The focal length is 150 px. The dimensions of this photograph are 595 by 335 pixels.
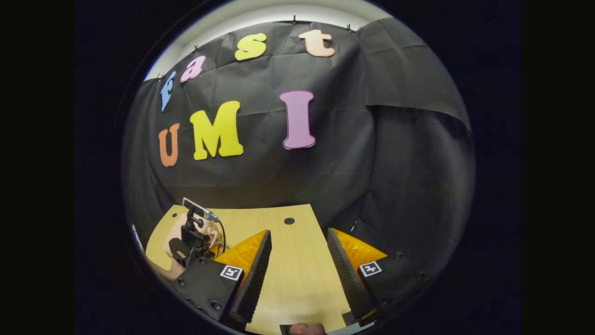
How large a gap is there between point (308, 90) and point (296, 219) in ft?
2.547

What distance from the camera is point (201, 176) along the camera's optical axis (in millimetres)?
783

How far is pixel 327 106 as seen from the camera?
0.701 metres

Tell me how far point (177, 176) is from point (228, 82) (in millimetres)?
694

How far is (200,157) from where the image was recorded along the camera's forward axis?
2.452 feet

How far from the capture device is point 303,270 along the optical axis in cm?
49.9

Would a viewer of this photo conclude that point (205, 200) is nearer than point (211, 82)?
No

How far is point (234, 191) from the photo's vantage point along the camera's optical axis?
0.849 metres

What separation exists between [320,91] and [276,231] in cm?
84.2

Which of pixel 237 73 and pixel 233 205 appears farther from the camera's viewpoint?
pixel 233 205

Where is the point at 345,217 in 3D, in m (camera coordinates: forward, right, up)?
(1.021, 0.353, -0.288)

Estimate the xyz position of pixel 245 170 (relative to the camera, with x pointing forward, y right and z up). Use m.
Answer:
(0.802, -0.271, 0.070)

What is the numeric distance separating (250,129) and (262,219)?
552 millimetres

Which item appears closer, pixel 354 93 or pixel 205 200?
pixel 354 93

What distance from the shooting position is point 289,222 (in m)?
0.787

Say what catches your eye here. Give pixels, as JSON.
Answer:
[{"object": "suitcase", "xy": [174, 232]}]

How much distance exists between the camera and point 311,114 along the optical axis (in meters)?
0.711

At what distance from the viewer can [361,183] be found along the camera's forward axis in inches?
36.01
